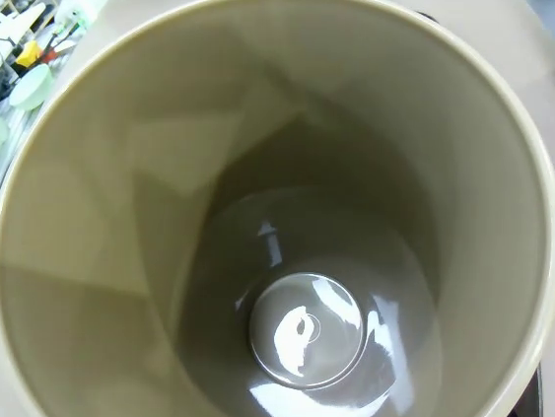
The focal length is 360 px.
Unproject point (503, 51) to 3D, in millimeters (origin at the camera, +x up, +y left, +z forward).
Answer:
(145, -201, 256)

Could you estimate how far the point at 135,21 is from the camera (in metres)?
0.404

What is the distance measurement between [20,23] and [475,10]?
3.993 ft

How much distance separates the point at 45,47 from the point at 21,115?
172 millimetres

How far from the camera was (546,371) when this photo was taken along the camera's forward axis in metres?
0.145

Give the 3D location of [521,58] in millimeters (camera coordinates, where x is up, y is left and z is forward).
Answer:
(139, -217, 250)

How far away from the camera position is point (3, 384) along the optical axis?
0.678ft

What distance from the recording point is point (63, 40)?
669 millimetres

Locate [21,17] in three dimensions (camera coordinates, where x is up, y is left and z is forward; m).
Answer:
(0.646, 0.858, 0.848)

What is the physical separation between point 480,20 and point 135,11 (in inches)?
16.90

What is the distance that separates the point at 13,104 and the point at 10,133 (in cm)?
7.1

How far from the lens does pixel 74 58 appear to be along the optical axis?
400 mm

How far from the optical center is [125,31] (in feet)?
1.297

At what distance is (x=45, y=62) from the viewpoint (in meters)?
0.675

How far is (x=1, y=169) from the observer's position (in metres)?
0.565

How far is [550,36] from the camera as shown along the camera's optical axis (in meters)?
0.258
